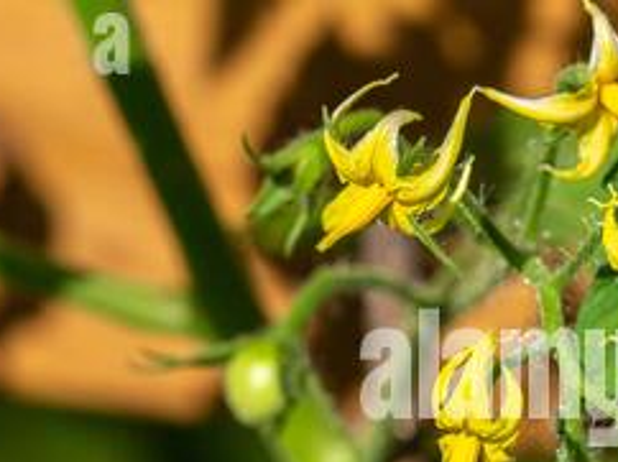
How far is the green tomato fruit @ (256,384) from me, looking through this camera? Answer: 50.3cm
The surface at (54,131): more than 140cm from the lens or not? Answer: no
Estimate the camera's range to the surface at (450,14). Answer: 59.7cm
